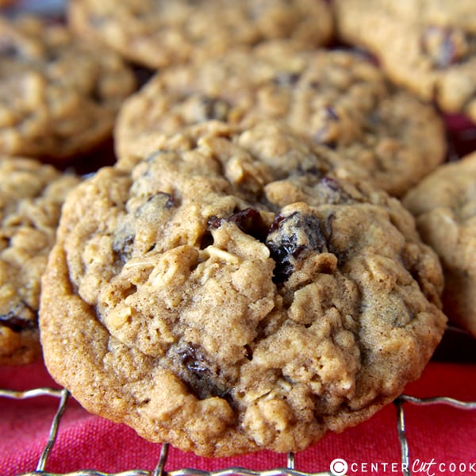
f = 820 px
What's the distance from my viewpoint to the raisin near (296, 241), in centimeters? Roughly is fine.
15 cm.
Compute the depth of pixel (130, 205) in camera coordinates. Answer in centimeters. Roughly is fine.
16 cm.
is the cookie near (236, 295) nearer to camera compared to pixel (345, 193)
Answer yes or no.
Yes.
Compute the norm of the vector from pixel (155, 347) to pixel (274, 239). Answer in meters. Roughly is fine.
0.03 m.
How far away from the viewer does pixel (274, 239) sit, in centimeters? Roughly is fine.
15 cm.
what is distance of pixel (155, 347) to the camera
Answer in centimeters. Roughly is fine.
14 cm.
